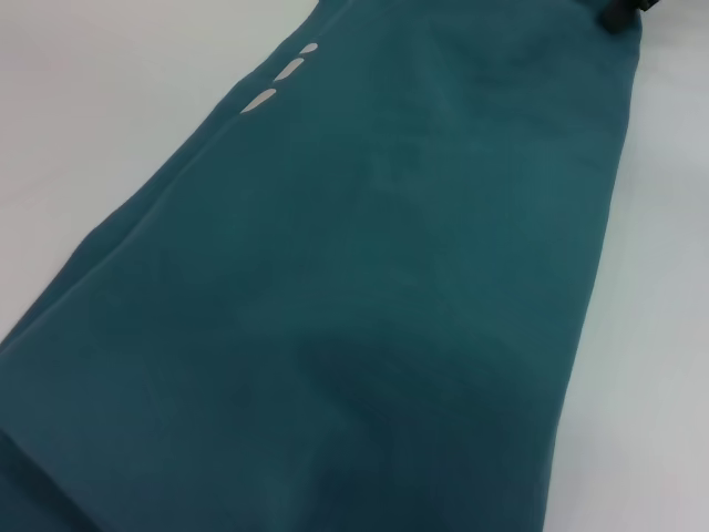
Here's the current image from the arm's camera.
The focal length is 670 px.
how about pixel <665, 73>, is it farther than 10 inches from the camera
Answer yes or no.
yes
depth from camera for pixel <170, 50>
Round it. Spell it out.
twenty inches
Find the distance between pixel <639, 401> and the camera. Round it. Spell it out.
eleven inches
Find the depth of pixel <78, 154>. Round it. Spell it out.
sixteen inches
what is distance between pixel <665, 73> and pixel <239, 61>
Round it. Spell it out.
twelve inches
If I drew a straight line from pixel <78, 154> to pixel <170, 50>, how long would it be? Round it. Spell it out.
six inches
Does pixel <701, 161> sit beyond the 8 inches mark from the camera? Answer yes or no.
yes
